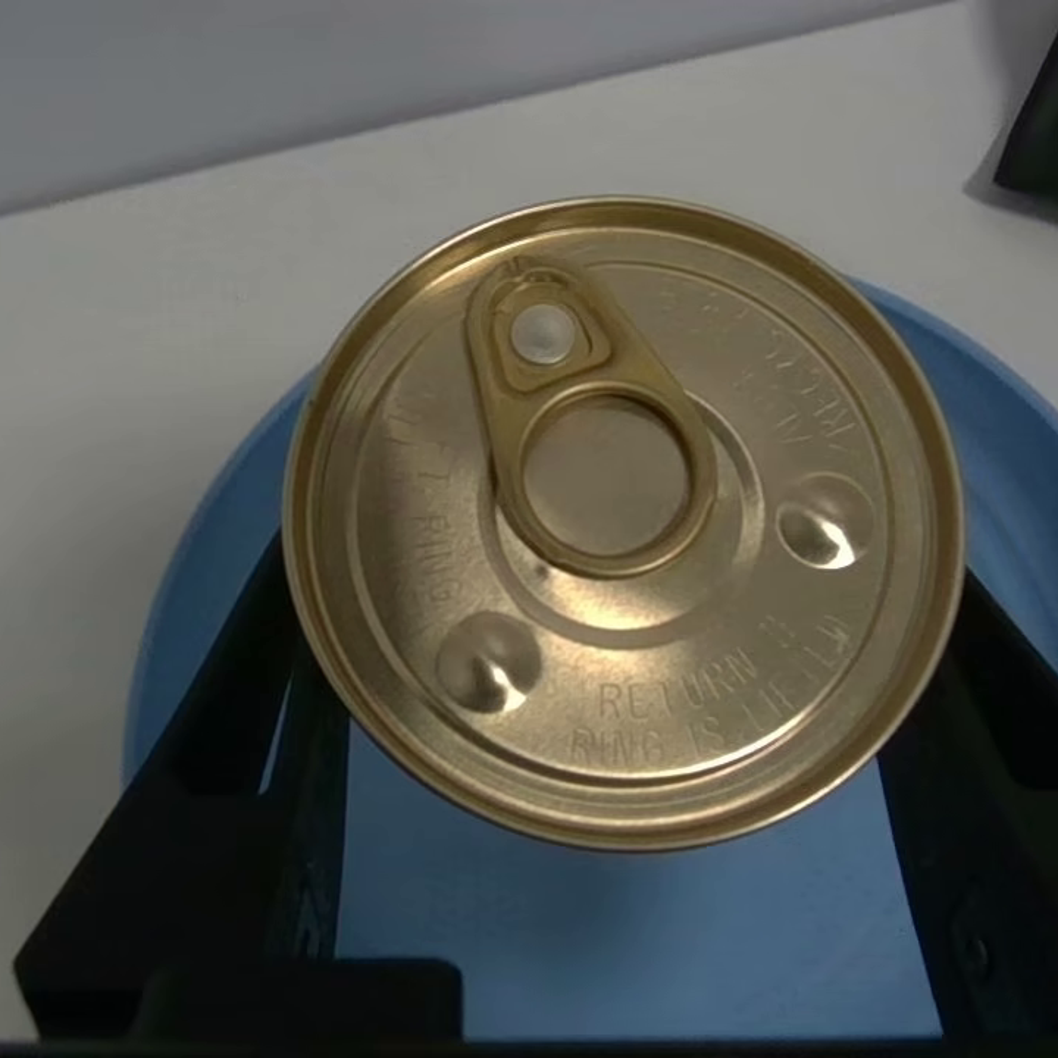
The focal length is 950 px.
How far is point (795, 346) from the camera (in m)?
0.101
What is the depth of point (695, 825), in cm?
8.7
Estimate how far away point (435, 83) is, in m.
0.272
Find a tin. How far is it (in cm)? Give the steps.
Pixel: (626, 490)
Opposite edges: (284, 523), (961, 523)
Size in the image = 961 - 284 = 677 px
True size ≈ 6.8 cm
Distance = focal length · true size / size in the image = 950 · 6.8 / 677 = 9.5 cm
